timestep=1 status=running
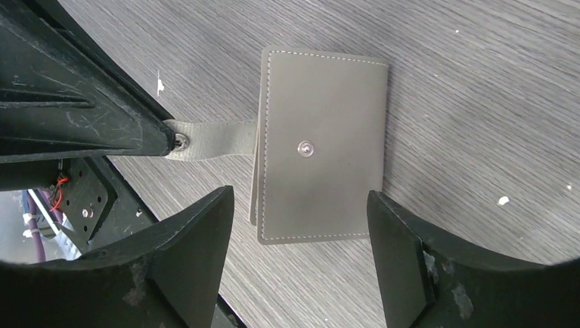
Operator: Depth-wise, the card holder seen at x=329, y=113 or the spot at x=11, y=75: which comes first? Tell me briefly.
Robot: The nearer one is the spot at x=11, y=75.
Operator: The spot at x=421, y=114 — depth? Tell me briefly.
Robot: It's roughly 18.8 cm from the lens.
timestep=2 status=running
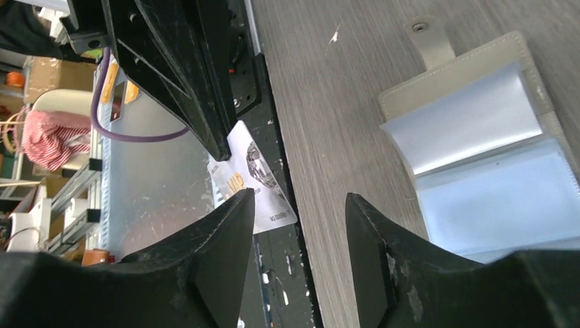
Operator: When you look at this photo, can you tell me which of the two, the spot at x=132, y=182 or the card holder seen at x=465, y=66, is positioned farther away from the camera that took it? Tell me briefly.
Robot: That would be the spot at x=132, y=182.
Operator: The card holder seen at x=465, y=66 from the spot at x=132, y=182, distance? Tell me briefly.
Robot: Straight line: 58.8 cm.
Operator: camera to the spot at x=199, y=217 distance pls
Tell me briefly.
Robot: Around 45.8 cm.
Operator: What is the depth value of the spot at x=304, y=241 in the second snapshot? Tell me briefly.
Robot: Approximately 33.5 cm.
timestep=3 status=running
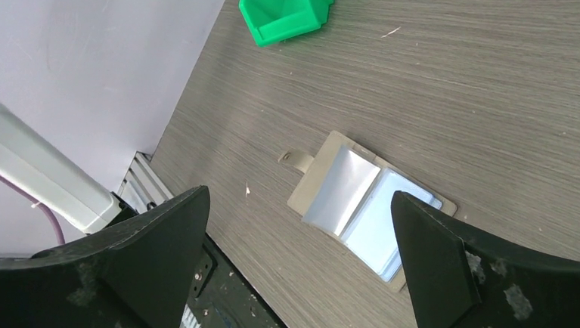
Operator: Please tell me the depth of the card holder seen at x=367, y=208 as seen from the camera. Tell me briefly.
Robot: I'd estimate 34.6 cm.
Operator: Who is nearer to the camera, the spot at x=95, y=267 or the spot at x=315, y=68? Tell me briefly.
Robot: Closer: the spot at x=95, y=267
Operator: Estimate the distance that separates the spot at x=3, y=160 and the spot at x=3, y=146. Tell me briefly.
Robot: About 1.6 cm apart.
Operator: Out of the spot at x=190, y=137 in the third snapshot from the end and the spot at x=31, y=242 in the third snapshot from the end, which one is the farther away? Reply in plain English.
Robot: Looks like the spot at x=31, y=242 in the third snapshot from the end.
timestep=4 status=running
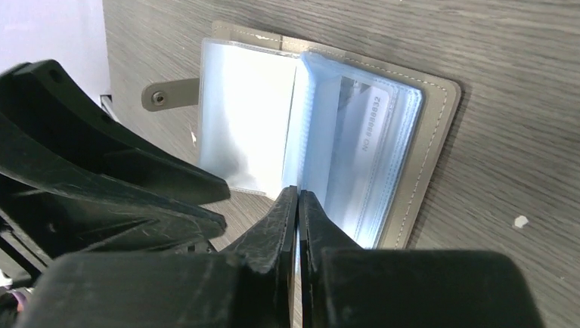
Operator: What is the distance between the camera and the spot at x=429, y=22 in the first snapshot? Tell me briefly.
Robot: About 18.4 cm from the camera.
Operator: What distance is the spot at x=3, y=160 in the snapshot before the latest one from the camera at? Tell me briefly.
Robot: It's roughly 35.5 cm from the lens.
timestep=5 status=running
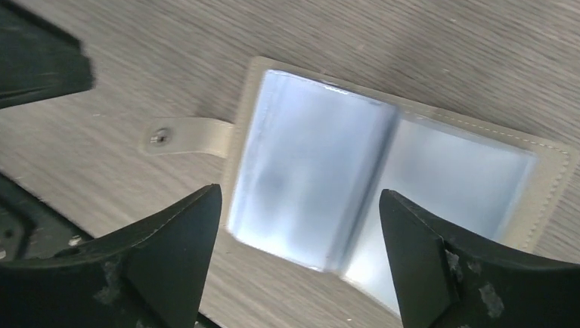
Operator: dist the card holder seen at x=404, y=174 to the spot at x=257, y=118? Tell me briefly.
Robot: 8.1 cm
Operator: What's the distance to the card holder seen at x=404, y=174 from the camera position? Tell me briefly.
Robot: Its depth is about 16.0 cm.
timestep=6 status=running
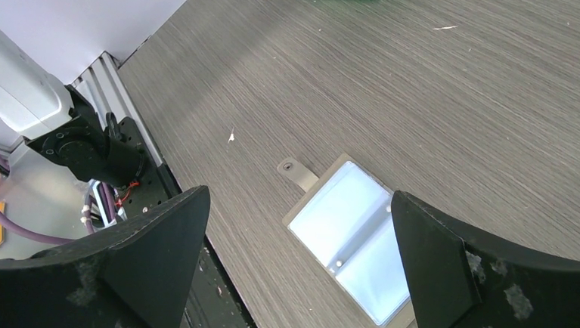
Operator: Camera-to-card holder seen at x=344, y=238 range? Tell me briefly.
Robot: About 32.1 cm.
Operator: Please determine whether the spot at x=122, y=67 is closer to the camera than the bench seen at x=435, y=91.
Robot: Nope
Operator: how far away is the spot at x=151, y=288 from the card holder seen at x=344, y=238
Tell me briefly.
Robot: Somewhere around 24.4 cm.
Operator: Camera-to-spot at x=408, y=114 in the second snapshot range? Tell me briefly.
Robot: About 23.9 cm.
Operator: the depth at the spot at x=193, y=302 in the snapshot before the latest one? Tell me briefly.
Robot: Roughly 12.1 cm.
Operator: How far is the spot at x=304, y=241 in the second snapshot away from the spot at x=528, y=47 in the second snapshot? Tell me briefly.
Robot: They're about 25.2 cm apart.
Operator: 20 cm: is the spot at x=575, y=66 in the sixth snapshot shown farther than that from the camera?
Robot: Yep
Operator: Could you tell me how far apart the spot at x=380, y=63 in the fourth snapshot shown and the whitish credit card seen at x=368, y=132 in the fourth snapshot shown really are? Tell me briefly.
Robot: ~3.1 cm
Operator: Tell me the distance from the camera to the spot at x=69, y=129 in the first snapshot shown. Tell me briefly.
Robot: Maybe 14.2 cm.
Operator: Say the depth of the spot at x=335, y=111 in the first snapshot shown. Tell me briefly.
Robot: Depth: 17.8 cm.
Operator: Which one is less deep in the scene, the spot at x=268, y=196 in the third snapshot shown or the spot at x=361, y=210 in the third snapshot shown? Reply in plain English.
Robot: Looks like the spot at x=361, y=210 in the third snapshot shown.
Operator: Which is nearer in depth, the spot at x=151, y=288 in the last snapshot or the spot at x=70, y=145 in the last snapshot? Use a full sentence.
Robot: The spot at x=151, y=288 in the last snapshot is nearer the lens.
